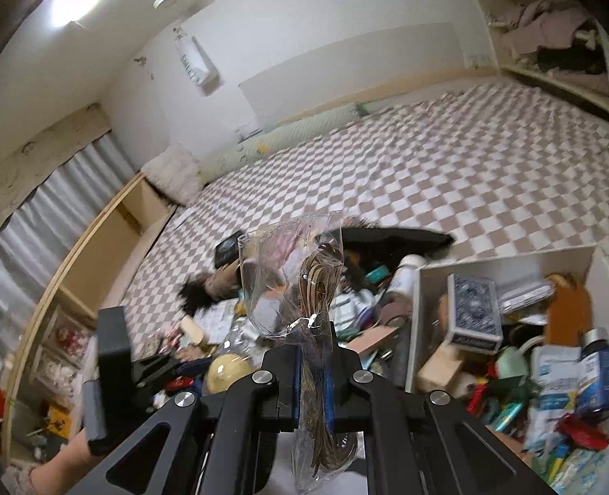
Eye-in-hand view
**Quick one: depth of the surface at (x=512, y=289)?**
approximately 22.0 cm

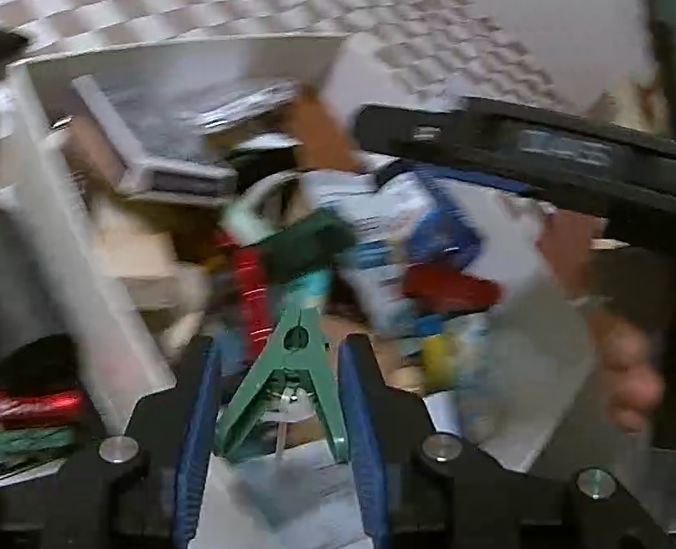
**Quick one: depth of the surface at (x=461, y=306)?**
approximately 31.0 cm

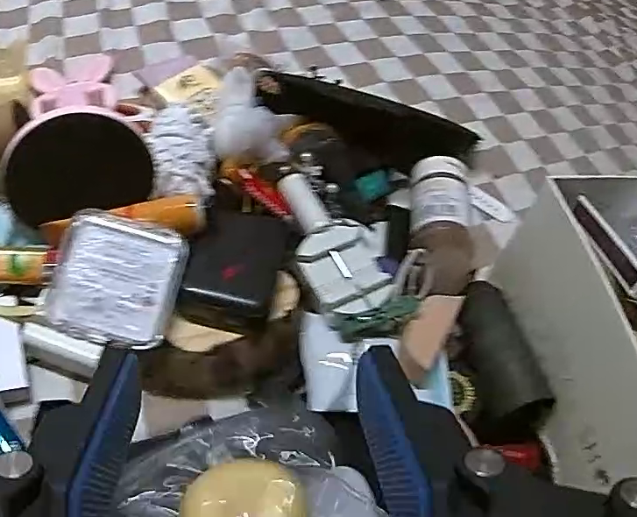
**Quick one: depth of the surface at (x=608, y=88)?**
approximately 66.1 cm

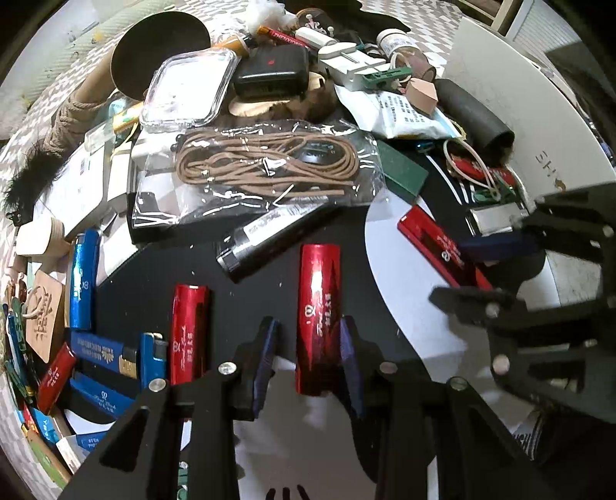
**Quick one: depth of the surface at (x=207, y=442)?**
approximately 4.3 cm

